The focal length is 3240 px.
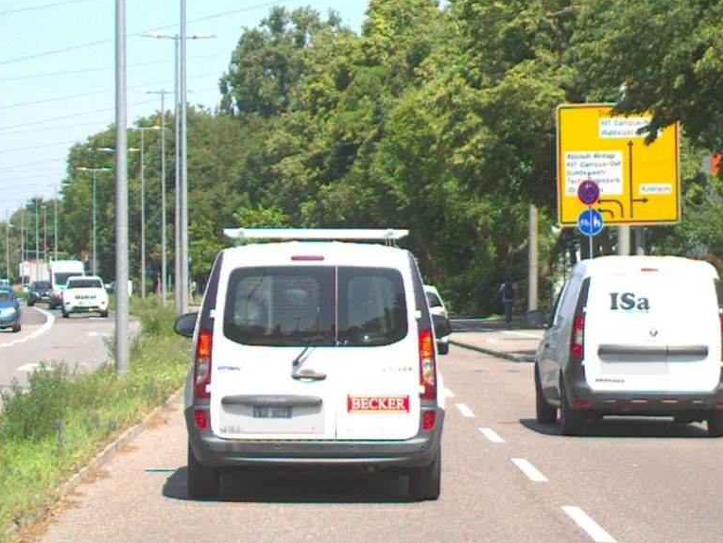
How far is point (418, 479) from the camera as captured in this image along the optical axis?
2188 cm

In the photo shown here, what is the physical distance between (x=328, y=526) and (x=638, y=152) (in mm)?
60113

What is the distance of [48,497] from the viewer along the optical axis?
20.0m

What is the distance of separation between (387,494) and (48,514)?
467cm

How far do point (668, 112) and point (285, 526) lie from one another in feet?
147

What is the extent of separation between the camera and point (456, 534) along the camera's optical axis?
19.5 m

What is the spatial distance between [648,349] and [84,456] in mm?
9290

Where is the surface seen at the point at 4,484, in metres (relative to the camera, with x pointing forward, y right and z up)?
(20.58, -2.27, -1.35)

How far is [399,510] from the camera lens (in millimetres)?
21589

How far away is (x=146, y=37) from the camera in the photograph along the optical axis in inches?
1642

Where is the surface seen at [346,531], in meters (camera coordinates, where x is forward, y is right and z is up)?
(19.84, -0.09, -1.58)

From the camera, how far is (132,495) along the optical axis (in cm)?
2273

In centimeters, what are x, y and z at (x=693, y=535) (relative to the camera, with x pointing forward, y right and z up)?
(1961, 201, -159)

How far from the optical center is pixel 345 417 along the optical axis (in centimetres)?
2117

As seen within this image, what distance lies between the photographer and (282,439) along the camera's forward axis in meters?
21.2

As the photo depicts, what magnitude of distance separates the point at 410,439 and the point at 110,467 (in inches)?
153

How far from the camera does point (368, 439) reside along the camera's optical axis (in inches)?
834
